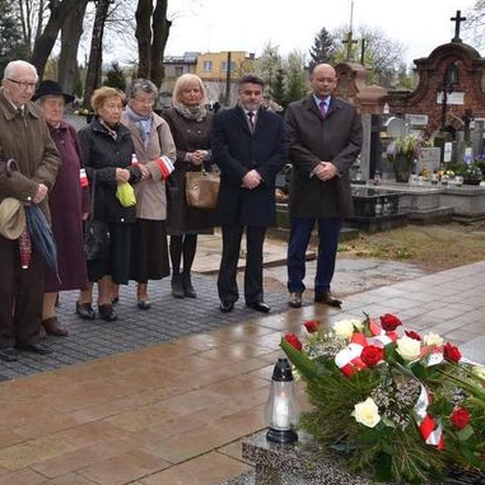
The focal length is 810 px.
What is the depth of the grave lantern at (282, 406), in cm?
259.2
